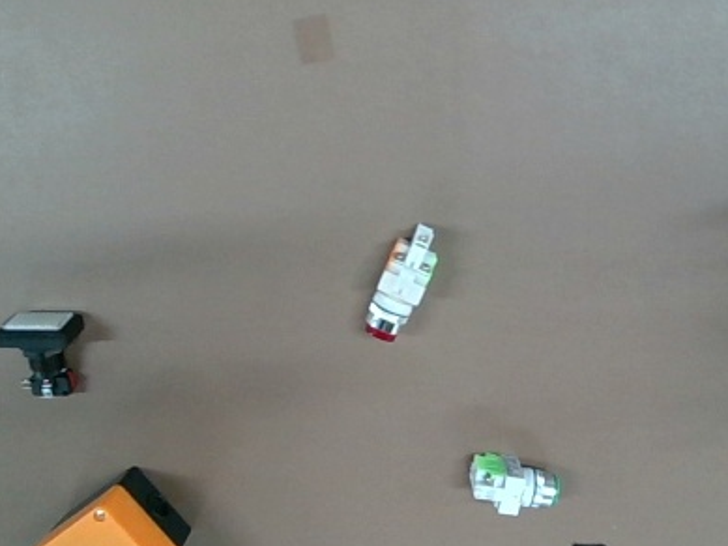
the orange box at pixel (x=107, y=531) range from camera (centimetres):
50.5
real distance pixel (x=53, y=169) to the orange box at pixel (x=107, y=531) (centimetres):
25.5
pixel (x=567, y=376) z-depth (centimetres):
52.6
farthest of pixel (x=715, y=19) and pixel (x=176, y=509):
pixel (x=176, y=509)
range to pixel (x=375, y=60) (centimetres):
49.0
depth to pixel (x=146, y=101) (centimetres):
50.6
sensor-to-pixel (x=53, y=169) distance (centimetres):
52.0
camera-to-pixel (x=581, y=12) distance (centimetres):
47.4
